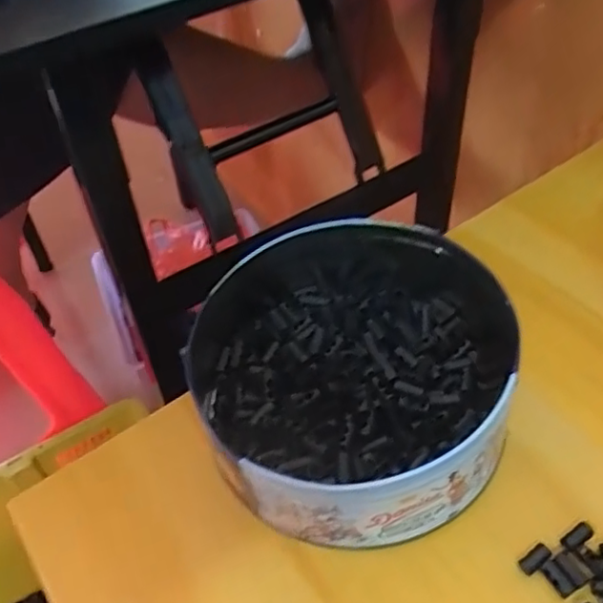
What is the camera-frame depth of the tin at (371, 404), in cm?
38.5
